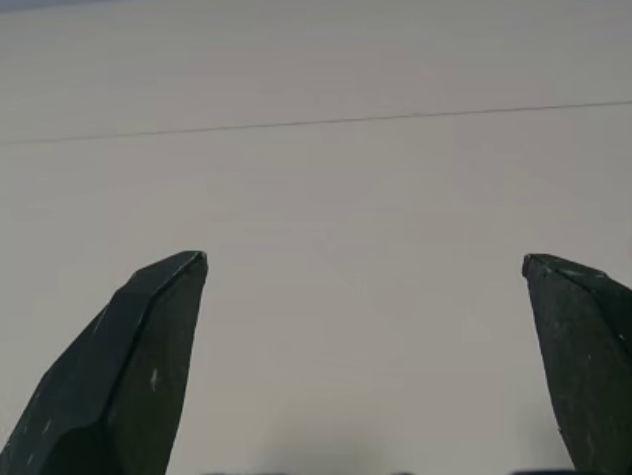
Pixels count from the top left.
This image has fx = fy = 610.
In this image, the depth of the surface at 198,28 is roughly 68.7 centimetres.
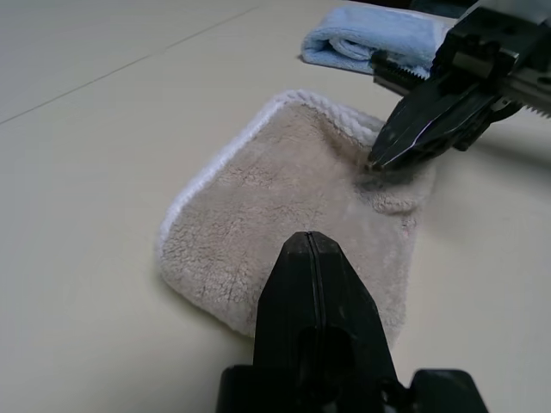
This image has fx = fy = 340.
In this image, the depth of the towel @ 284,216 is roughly 19.2 centimetres.
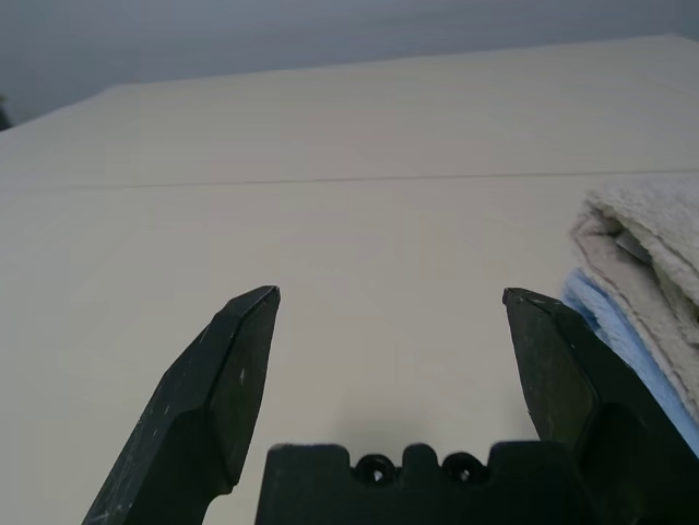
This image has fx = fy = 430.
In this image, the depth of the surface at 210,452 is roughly 7.9 centimetres.
